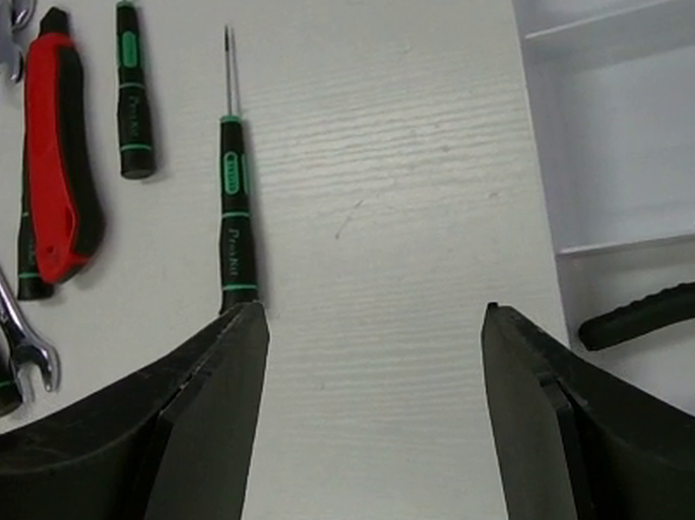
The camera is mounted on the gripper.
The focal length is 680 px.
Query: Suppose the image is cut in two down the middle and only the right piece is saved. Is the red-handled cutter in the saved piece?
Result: No
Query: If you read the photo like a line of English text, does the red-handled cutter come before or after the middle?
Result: Before
